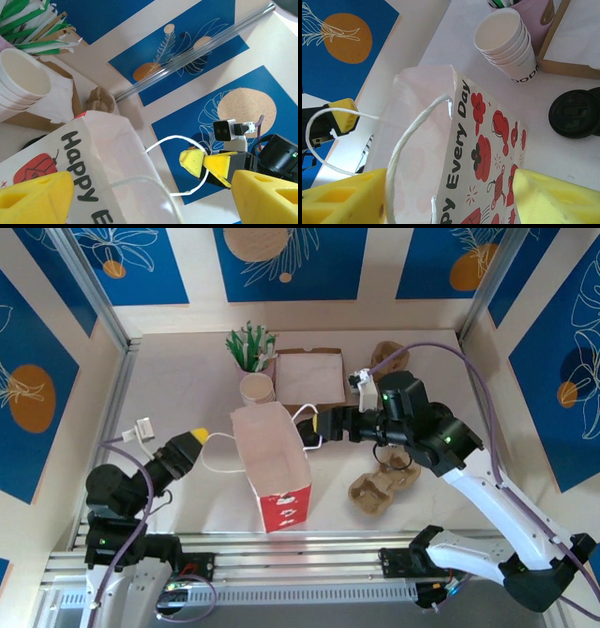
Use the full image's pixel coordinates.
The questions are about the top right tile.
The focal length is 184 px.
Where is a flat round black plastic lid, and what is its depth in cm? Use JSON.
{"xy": [573, 113], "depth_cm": 31.3}
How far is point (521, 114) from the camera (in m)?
0.404
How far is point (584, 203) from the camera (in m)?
0.062
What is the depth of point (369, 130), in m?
0.767
